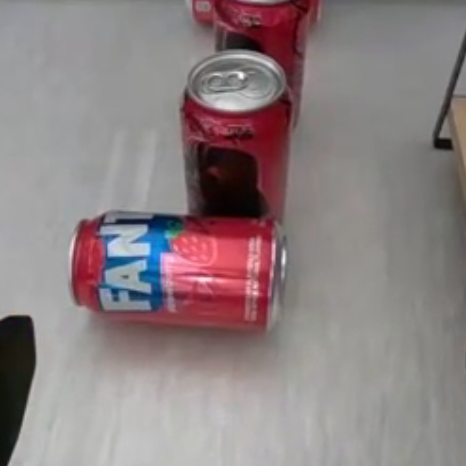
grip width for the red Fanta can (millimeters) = 63
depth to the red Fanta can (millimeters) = 337
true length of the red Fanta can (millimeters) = 117
